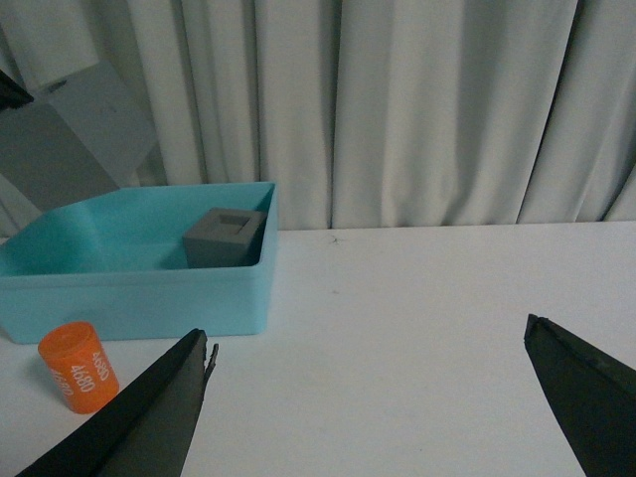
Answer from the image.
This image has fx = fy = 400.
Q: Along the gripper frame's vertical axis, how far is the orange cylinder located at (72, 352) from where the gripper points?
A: Down by 18.8 cm
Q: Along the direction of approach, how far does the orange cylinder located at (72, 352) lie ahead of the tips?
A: Roughly 17.6 cm
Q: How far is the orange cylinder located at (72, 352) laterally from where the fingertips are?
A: Left by 22.7 cm
